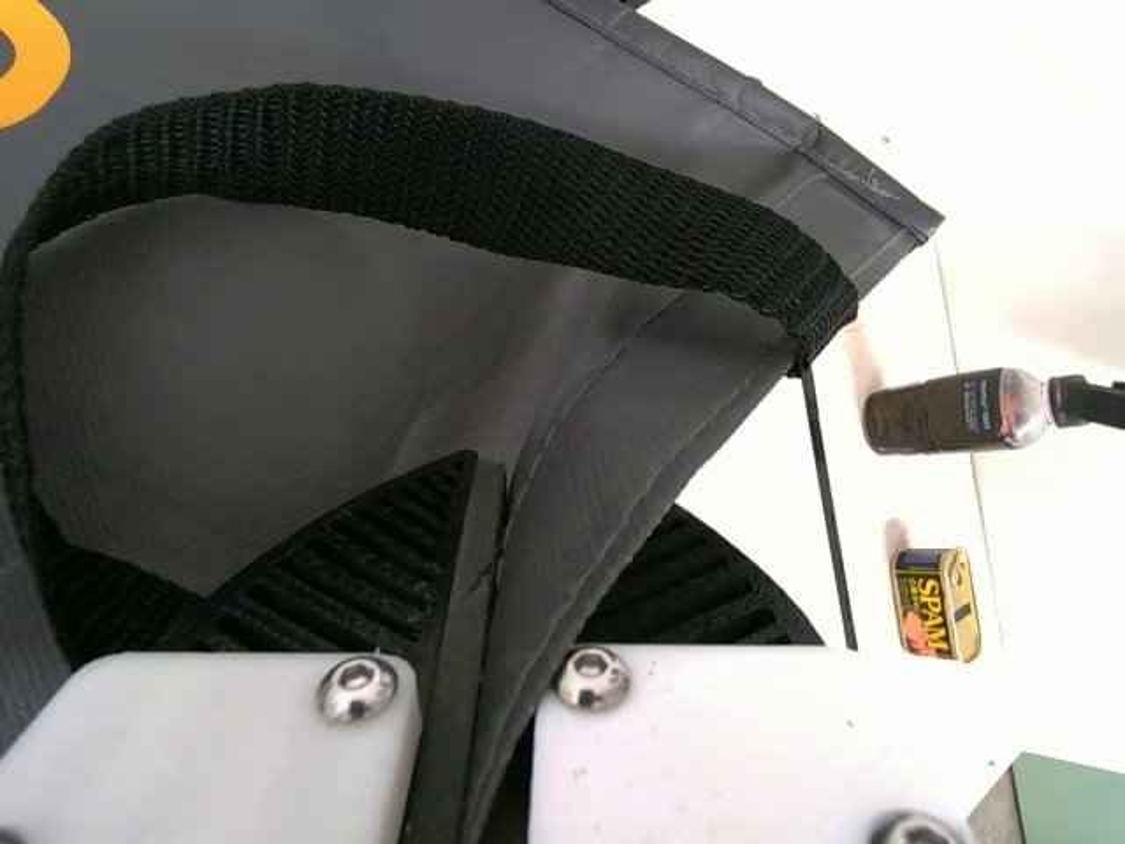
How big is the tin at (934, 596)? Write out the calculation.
Real size ~ 9.2 cm
Edge pixels: (927, 550), (944, 657)
Apparent size = sqrt((944 - 927)**2 + (657 - 550)**2) = 108 px
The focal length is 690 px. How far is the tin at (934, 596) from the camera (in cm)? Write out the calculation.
Distance from the camera = focal length * real size / apparent size = 690 * 9.2 / 108 = 58.8 cm
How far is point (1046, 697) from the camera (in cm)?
71.9
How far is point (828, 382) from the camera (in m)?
0.59
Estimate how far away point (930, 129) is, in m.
0.74
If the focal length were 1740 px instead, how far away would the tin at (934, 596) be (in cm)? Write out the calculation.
Distance from the camera = focal length * real size / apparent size = 1740 * 9.2 / 108 = 148.2 cm
